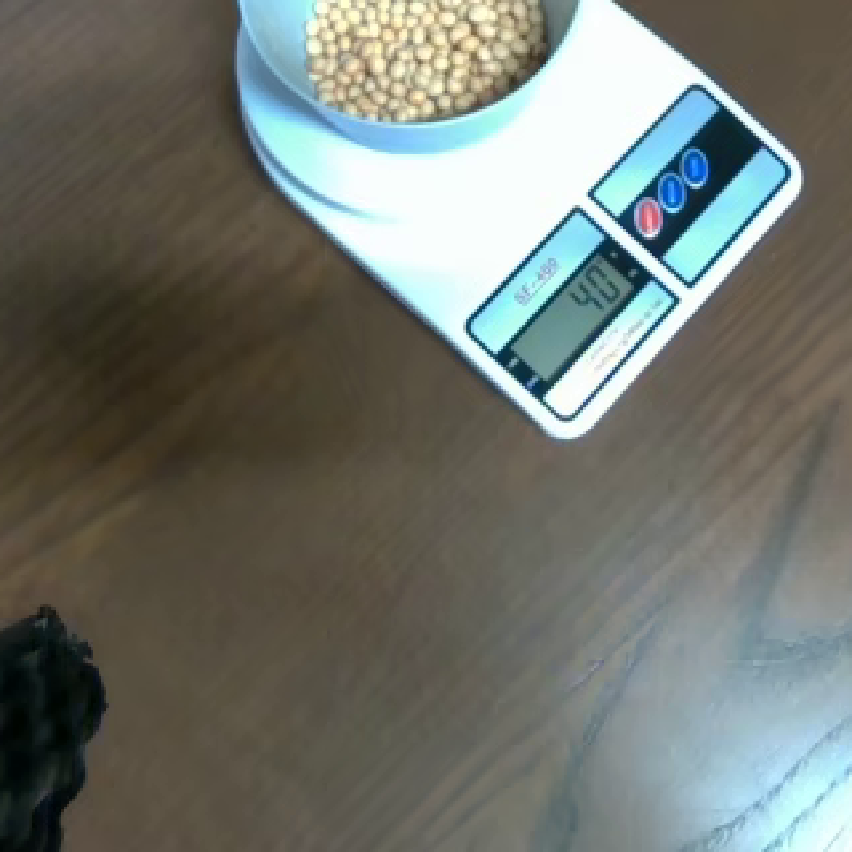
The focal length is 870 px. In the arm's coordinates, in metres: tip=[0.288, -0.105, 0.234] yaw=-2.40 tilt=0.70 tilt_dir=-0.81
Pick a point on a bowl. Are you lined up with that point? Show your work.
Bowl: pixel (275, 1)
Going straight down, the gripper lands at: (509, 618)
Gap right in the picture ≈ -0.086 m
Gap up in the picture ≈ 0.217 m
Picture right, in the arm's axes = (cos(yaw), sin(yaw)) = (cos(-2.40), sin(-2.40)) = (-0.737, -0.675)
Picture up, in the arm's axes = (-sin(yaw), cos(yaw)) = (0.675, -0.737)
Move = gap right × picture right + gap up × picture up = -0.086 × (-0.737, -0.675) + 0.217 × (0.675, -0.737) = (0.210, -0.102) m
Target = tip + move = (0.288, -0.105) + (0.210, -0.102) = (0.498, -0.207) m
Distance to move = √(0.210² + (-0.102)²) = 0.233 m
Lined up (within 0.02 m)? 0.233 ≥ 0.02, so no
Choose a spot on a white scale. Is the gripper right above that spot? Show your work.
White scale: pixel (555, 238)
Going straight down, the gripper lands at: (509, 618)
Gap right in the picture ≈ 0.018 m
Gap up in the picture ≈ 0.145 m
Picture right, in the arm's axes = (cos(yaw), sin(yaw)) = (cos(-2.40), sin(-2.40)) = (-0.737, -0.675)
Picture up, in the arm's axes = (-sin(yaw), cos(yaw)) = (0.675, -0.737)
Move = gap right × picture right + gap up × picture up = 0.018 × (-0.737, -0.675) + 0.145 × (0.675, -0.737) = (0.085, -0.119) m
Target = tip + move = (0.288, -0.105) + (0.085, -0.119) = (0.373, -0.224) m
Distance to move = √(0.085² + (-0.119)²) = 0.146 m
Lined up (within 0.02 m)? 0.146 ≥ 0.02, so no
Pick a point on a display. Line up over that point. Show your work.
Display: pixel (595, 291)
Going straight down, the gripper lands at: (509, 618)
Gap right in the picture ≈ 0.033 m
Gap up in the picture ≈ 0.124 m
Picture right, in the arm's axes = (cos(yaw), sin(yaw)) = (cos(-2.40), sin(-2.40)) = (-0.737, -0.675)
Picture up, in the arm's axes = (-sin(yaw), cos(yaw)) = (0.675, -0.737)
Move = gap right × picture right + gap up × picture up = 0.033 × (-0.737, -0.675) + 0.124 × (0.675, -0.737) = (0.059, -0.114) m
Target = tip + move = (0.288, -0.105) + (0.059, -0.114) = (0.347, -0.219) m
Distance to move = √(0.059² + (-0.114)²) = 0.128 m
Lined up to begin with (within 0.02 m)? 0.128 ≥ 0.02, so no
